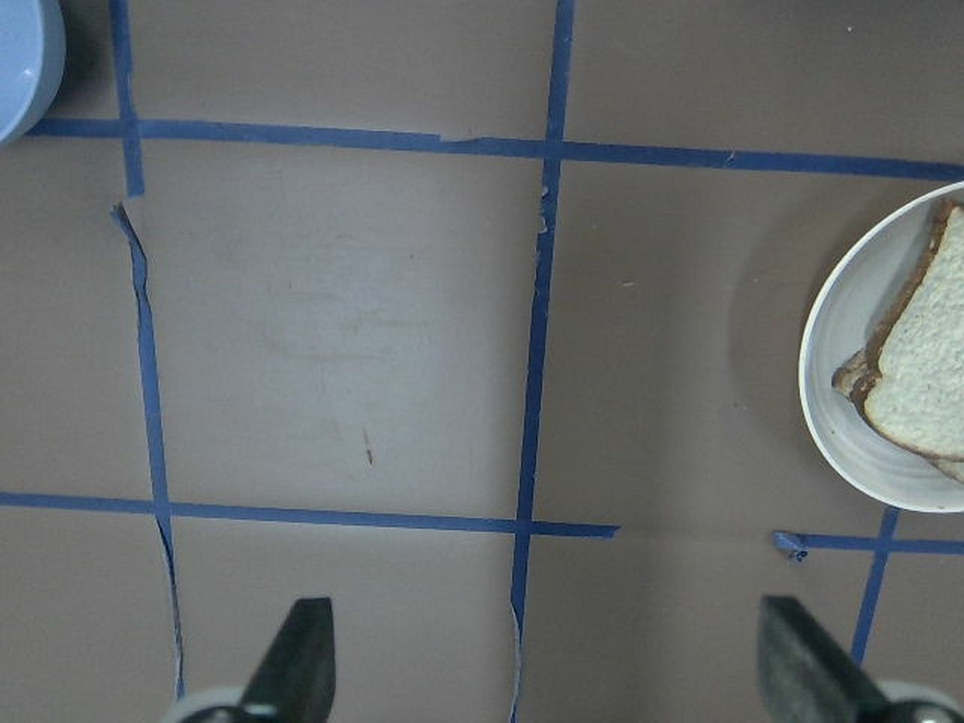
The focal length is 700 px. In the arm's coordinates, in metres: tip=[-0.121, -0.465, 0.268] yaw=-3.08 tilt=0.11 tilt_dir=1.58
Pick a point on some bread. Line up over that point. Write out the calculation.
Bread: at (901, 380)
Going straight down, the gripper lands at: (511, 357)
Error right in the picture ≈ 0.221 m
Error up in the picture ≈ -0.010 m
Picture right, in the arm's axes = (cos(yaw), sin(yaw)) = (cos(-3.08), sin(-3.08)) = (-0.998, -0.062)
Picture up, in the arm's axes = (-sin(yaw), cos(yaw)) = (0.062, -0.998)
Move = error right × picture right + error up × picture up = 0.221 × (-0.998, -0.062) + (-0.010) × (0.062, -0.998) = (-0.221, -0.004) m
New position = tip + move = (-0.121, -0.465) + (-0.221, -0.004) = (-0.342, -0.469) m
Length of the move = √((-0.221)² + (-0.004)²) = 0.221 m
Lined up to begin with (within 0.02 m)? 0.221 ≥ 0.02, so no
